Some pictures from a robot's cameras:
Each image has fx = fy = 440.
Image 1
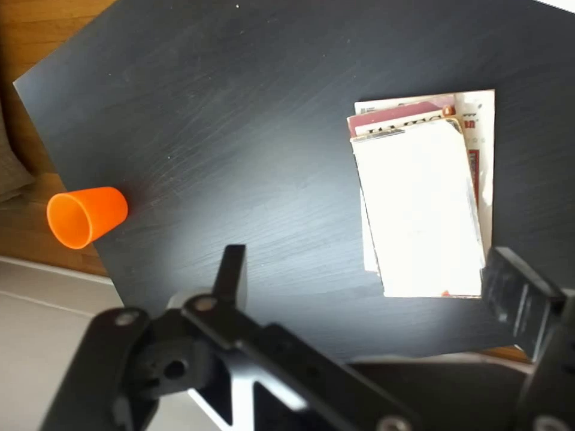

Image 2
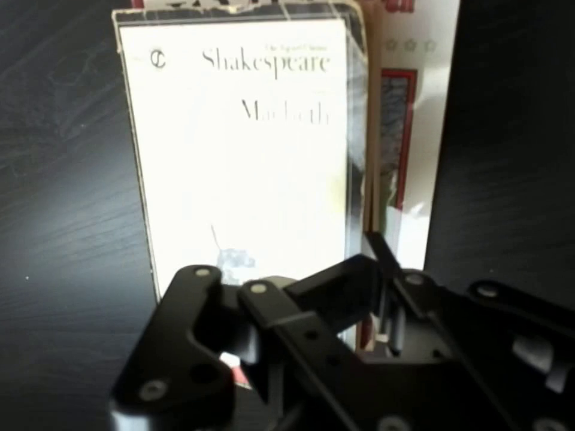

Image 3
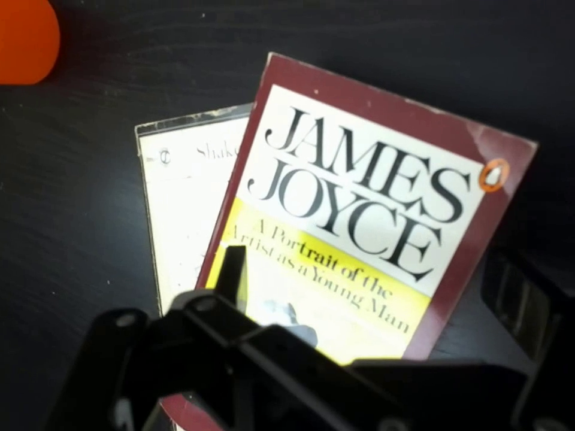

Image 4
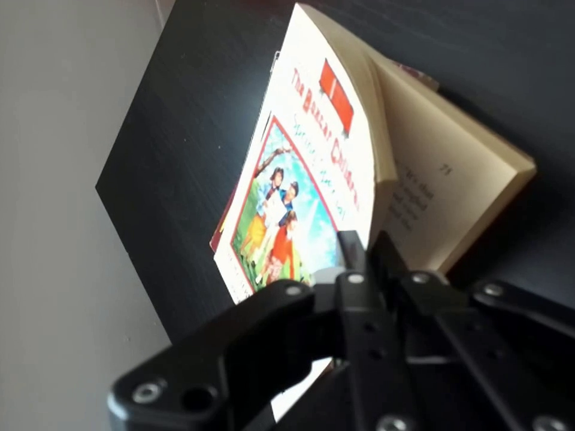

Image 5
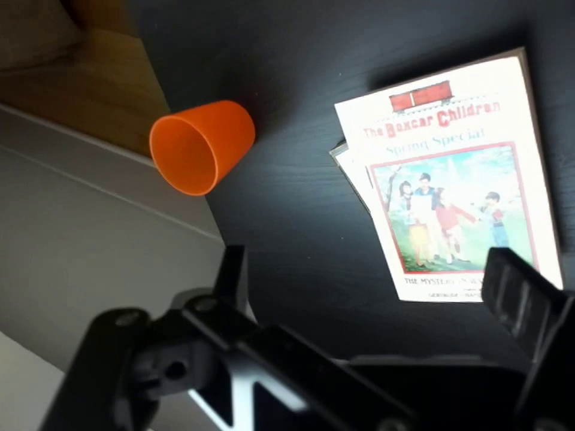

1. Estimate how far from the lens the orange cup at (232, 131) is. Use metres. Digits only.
0.410
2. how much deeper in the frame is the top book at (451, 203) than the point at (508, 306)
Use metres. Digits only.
0.216
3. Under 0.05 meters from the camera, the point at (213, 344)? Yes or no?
No.
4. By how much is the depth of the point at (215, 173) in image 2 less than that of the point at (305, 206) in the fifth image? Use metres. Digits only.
0.274
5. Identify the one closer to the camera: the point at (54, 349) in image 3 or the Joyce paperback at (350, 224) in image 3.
Joyce paperback at (350, 224) in image 3
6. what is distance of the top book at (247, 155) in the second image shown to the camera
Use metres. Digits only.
0.186
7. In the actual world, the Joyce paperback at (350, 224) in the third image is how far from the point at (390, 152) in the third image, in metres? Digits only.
0.031
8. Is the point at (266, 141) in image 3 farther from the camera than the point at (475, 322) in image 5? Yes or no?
No.
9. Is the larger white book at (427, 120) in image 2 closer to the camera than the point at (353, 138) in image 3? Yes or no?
No.
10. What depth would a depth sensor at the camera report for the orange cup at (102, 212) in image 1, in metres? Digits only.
0.587
